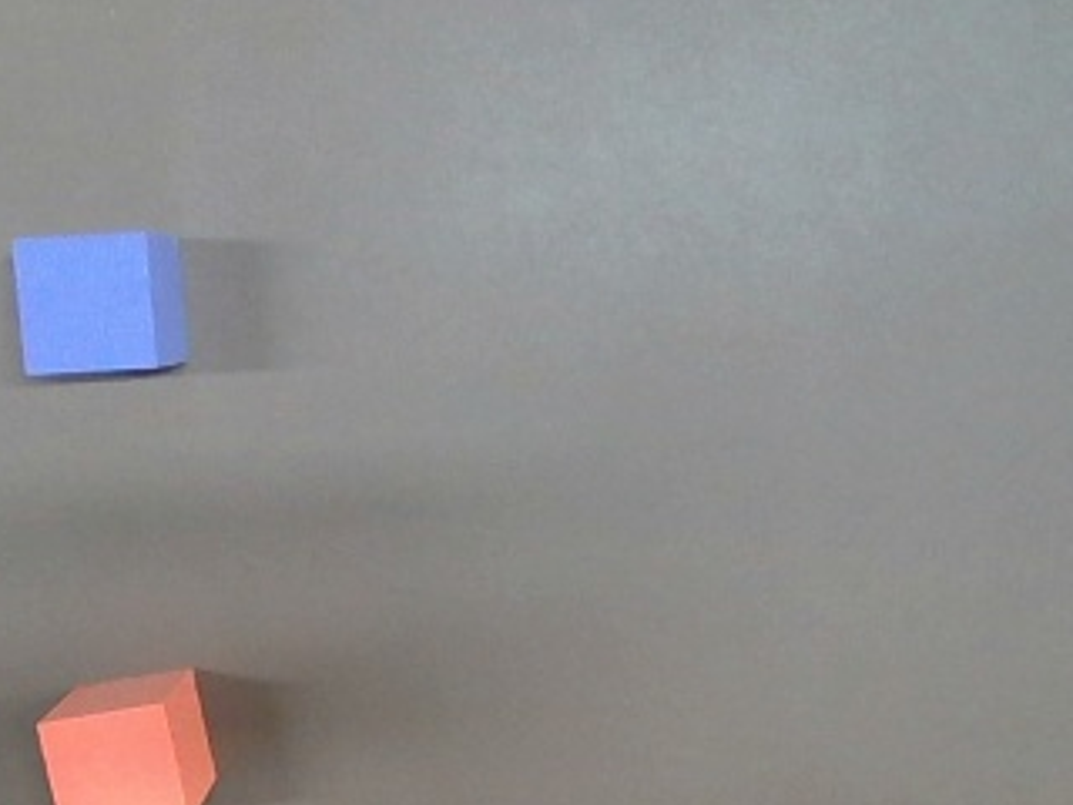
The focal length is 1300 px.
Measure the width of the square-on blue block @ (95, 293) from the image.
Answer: I'd put it at 2.9 in.
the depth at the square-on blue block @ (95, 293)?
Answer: Estimated at 22.2 in.
